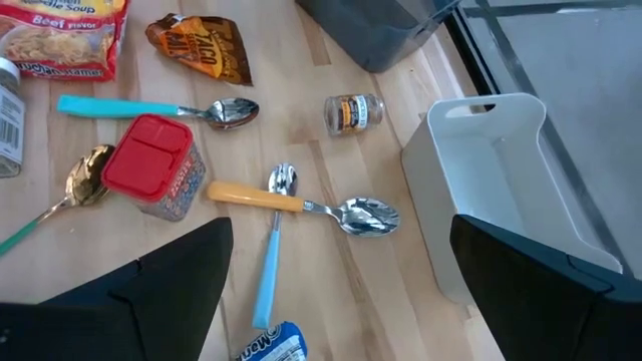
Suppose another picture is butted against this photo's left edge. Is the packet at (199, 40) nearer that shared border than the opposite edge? yes
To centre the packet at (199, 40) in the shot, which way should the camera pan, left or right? left
